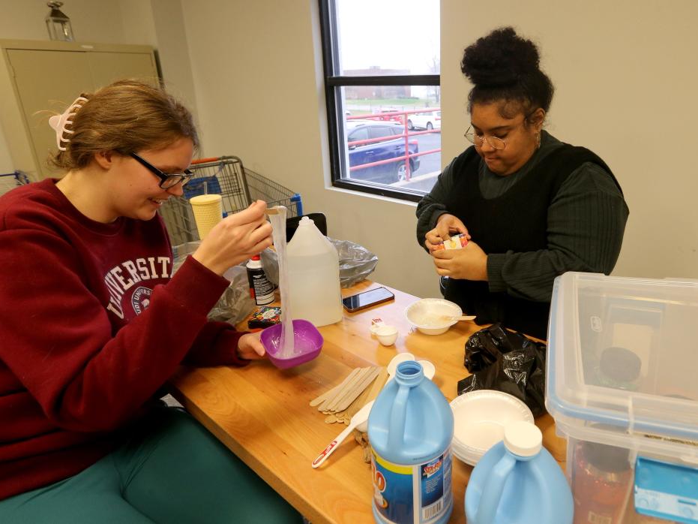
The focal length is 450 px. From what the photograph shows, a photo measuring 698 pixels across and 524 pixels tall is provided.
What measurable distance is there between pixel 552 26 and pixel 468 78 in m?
0.73

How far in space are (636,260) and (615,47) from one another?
824 mm

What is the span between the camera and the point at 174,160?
1.04 metres

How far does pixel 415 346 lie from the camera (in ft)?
3.68

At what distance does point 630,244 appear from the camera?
1816mm

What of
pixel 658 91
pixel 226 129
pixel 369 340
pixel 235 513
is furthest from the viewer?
pixel 226 129

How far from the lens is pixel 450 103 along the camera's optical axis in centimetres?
220

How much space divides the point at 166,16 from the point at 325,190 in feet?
6.37

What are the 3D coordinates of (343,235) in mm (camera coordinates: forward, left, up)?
(3101, 42, 184)

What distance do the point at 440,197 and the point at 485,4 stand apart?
0.96m

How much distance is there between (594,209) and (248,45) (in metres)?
2.75

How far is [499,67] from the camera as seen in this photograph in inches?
48.8

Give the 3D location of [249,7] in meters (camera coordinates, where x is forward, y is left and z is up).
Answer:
(3.02, 0.67, 1.71)

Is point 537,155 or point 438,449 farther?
point 537,155

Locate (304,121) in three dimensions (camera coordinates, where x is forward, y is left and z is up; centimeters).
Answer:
(300, 30, 94)

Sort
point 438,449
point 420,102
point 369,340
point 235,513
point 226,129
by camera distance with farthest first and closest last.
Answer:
point 226,129, point 420,102, point 369,340, point 235,513, point 438,449

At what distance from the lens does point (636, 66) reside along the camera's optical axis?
1637 millimetres

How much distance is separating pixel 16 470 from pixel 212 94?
3322 millimetres

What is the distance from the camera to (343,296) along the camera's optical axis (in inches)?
56.5

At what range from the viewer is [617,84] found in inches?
66.7

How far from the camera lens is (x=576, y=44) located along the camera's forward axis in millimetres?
1748

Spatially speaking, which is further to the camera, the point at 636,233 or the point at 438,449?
the point at 636,233

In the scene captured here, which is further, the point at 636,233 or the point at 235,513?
the point at 636,233
